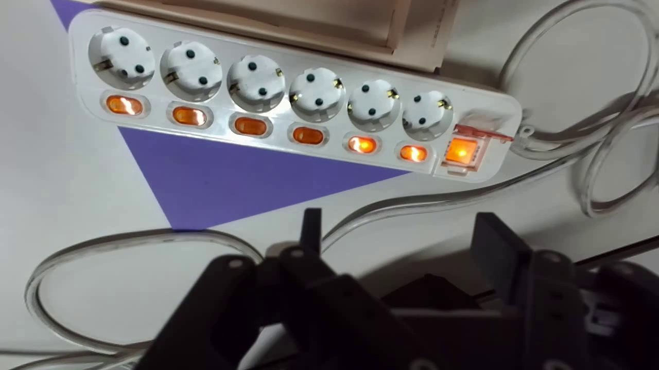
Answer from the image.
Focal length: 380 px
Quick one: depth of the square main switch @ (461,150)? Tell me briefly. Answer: That's 30.1 cm.
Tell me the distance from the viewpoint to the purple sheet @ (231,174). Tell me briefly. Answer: Around 32.6 cm.
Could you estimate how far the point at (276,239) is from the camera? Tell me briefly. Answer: Somewhere near 36.3 cm.
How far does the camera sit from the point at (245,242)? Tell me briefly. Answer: Looks like 36.0 cm.
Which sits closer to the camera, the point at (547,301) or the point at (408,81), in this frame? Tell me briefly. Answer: That's the point at (547,301).
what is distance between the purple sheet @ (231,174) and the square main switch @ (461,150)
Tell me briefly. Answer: It's about 19.2 cm.
